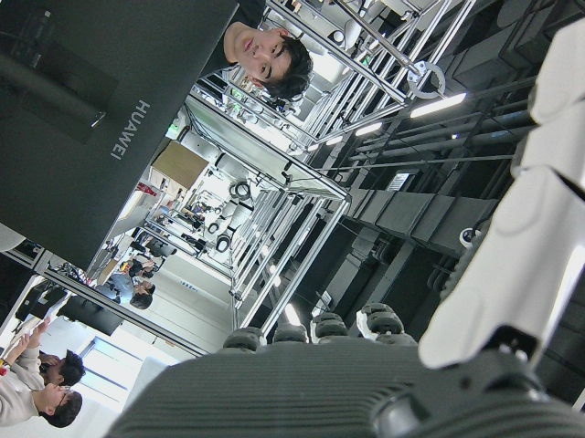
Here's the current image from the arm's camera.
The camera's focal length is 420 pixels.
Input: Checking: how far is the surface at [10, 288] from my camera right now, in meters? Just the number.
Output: 2.131
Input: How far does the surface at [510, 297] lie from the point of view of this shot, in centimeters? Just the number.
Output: 19.6
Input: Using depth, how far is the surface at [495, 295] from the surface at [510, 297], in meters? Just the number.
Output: 0.006
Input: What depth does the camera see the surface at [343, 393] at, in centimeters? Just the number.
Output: 19.9
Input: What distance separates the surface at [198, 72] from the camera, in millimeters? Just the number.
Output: 695
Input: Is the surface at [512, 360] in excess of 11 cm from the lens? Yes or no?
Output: yes
